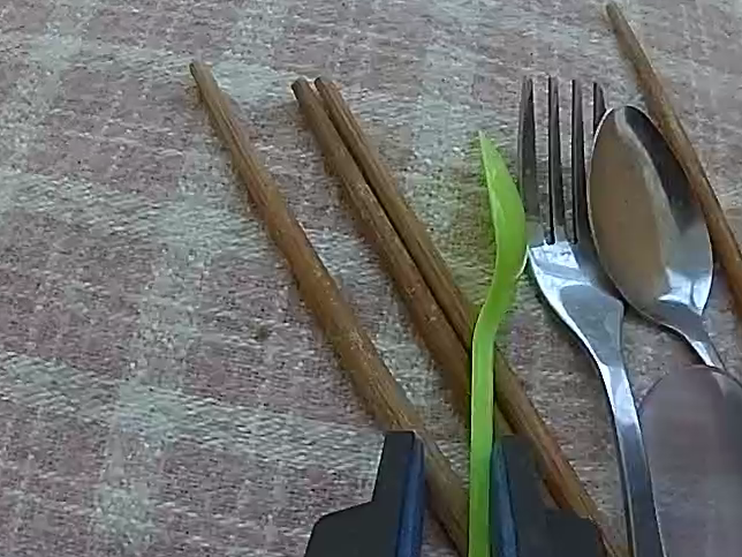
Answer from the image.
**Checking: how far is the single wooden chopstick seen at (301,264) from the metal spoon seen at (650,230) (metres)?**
0.076

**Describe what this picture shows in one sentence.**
Wooden chopsticks, a metal fork, a metal spoon and a bright green utensil are on a pink and white checked cloth, with dark gripper jaws at the bottom edge.

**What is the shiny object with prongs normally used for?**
Picking up food

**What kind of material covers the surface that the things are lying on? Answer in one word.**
Fabric

